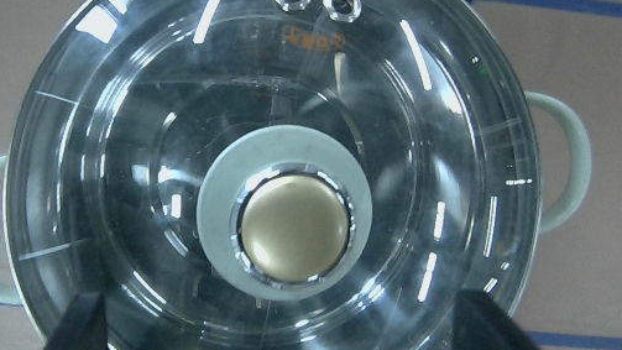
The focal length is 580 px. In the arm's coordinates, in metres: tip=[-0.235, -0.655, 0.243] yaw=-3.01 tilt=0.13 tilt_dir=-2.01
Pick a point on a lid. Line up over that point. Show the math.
Lid: pixel (273, 149)
Where the gripper would land: (263, 268)
Gap right in the picture ≈ 0.006 m
Gap up in the picture ≈ 0.041 m
Picture right, in the arm's axes = (cos(yaw), sin(yaw)) = (cos(-3.01), sin(-3.01)) = (-0.991, -0.131)
Picture up, in the arm's axes = (-sin(yaw), cos(yaw)) = (0.131, -0.991)
Move = gap right * picture right + gap up * picture up = 0.006 * (-0.991, -0.131) + 0.041 * (0.131, -0.991) = (-0.001, -0.041) m
New position = tip + move = (-0.235, -0.655) + (-0.001, -0.041) = (-0.236, -0.696) m
Distance to move = sqrt((-0.001)^2 + (-0.041)^2) = 0.041 m
Lined up to begin with (within 0.02 m)? 0.041 >= 0.02, so no
